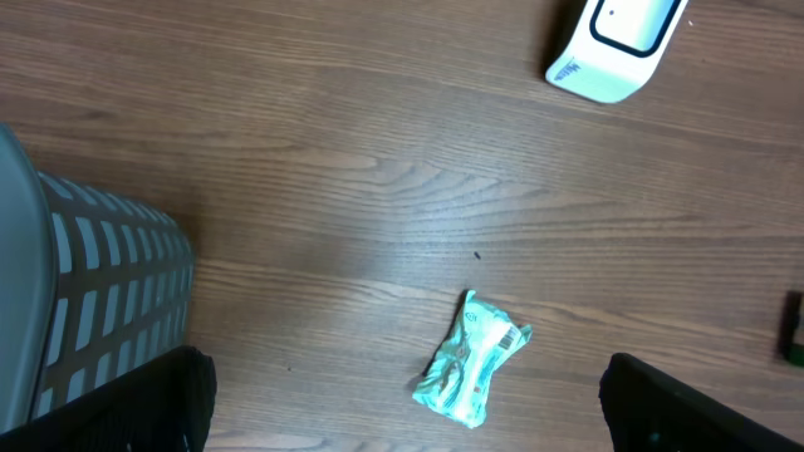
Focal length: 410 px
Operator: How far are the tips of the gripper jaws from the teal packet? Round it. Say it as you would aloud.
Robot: Thirty-two centimetres
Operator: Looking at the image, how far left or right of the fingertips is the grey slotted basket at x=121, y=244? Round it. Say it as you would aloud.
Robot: Fifteen centimetres to the left
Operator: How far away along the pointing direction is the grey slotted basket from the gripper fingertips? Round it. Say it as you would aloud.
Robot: Twelve centimetres
